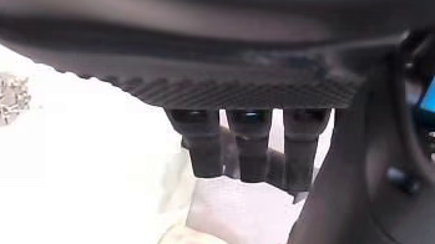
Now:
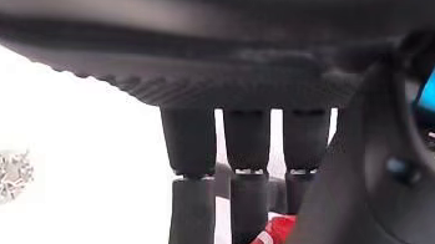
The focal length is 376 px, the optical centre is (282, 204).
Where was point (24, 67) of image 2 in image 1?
on the gripper
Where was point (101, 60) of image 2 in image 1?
on the gripper
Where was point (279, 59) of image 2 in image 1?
on the gripper
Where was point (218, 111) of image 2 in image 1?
on the gripper
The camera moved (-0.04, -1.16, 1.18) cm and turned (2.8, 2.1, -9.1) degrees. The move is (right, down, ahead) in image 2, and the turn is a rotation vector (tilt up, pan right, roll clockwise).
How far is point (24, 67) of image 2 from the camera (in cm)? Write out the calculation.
Same point in image 1: it moves with the camera, so can't triangulate
Estimated depth ≈ 5.6 cm
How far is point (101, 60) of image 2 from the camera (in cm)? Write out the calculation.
Same point in image 1: it moves with the camera, so can't triangulate
Estimated depth ≈ 5.1 cm
